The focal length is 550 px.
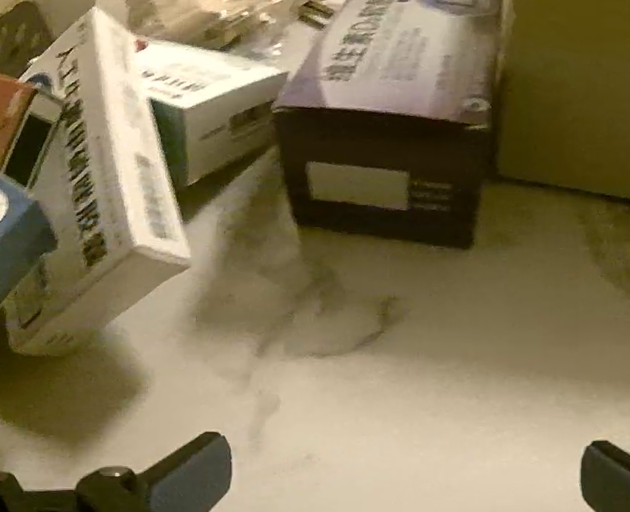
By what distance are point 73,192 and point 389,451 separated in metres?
0.150

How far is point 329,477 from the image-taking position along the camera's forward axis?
0.567 feet

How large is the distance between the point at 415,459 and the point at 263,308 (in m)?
0.087

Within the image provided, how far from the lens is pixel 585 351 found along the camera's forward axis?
188 millimetres

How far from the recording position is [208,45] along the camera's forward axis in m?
0.329

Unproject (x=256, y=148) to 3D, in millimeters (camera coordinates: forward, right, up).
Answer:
(277, -31, 55)

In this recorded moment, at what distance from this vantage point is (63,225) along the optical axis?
0.629 ft

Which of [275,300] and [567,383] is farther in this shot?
[275,300]

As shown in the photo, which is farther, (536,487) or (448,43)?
(448,43)

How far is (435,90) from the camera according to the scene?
0.196m

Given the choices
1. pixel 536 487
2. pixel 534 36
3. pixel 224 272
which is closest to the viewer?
pixel 536 487

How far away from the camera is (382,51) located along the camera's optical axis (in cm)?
21.9

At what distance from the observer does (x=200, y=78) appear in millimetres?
252

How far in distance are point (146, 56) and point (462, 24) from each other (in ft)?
0.547

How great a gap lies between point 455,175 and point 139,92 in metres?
0.139

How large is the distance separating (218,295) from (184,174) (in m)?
0.059

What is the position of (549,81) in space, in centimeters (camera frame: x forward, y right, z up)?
(20.1, 9.3, 7.4)

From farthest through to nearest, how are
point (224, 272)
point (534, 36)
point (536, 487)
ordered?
1. point (224, 272)
2. point (534, 36)
3. point (536, 487)

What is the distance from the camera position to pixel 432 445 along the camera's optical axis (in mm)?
175

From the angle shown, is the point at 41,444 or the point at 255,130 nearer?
the point at 41,444

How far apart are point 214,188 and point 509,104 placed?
148 millimetres

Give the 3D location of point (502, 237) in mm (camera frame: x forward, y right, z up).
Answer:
(231, 82, 9)

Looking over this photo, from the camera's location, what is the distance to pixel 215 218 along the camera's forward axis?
0.260 metres
